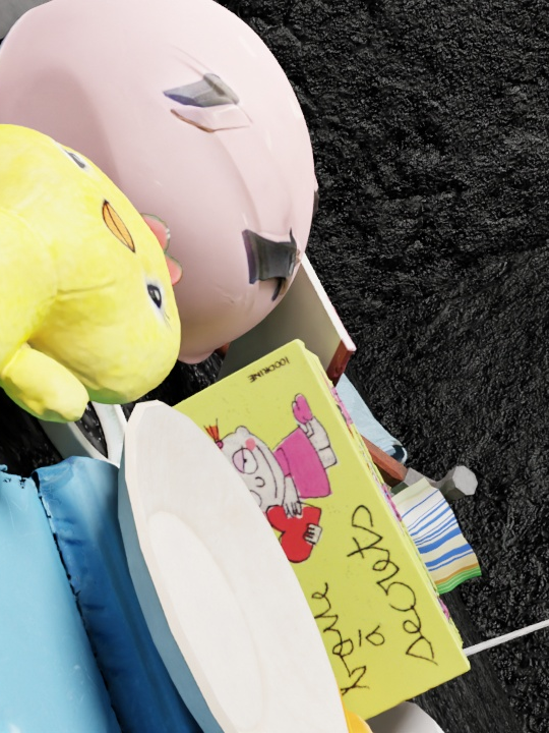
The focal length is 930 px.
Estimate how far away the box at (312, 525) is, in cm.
58.8
